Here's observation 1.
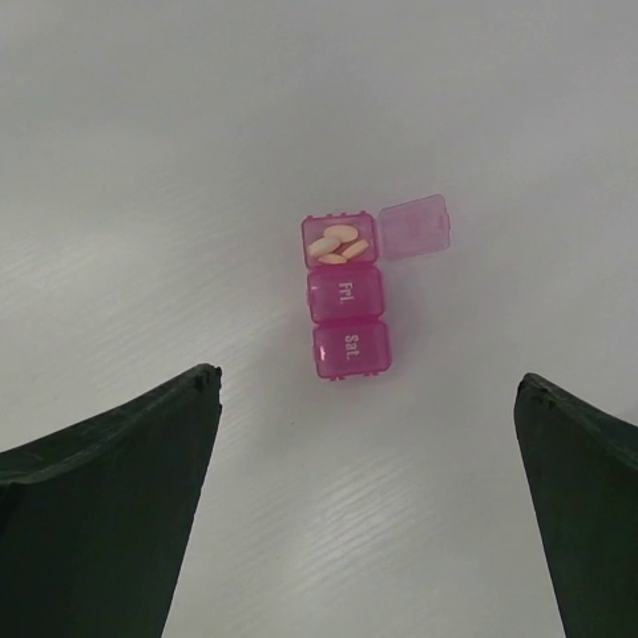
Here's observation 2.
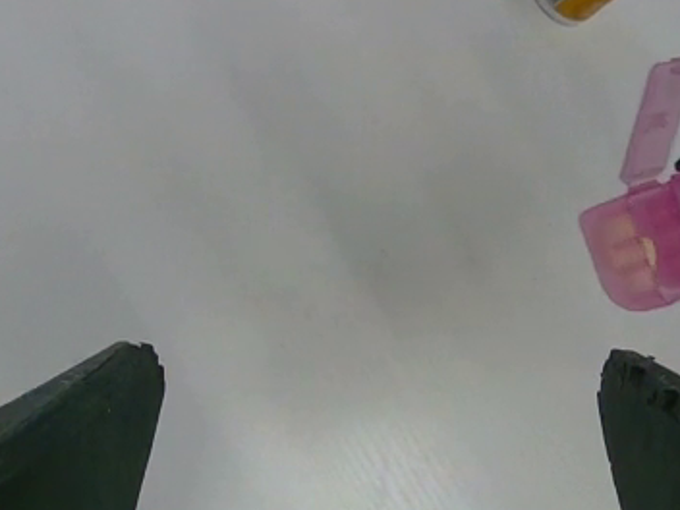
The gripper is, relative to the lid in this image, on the left.
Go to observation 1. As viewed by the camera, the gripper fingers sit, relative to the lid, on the left.
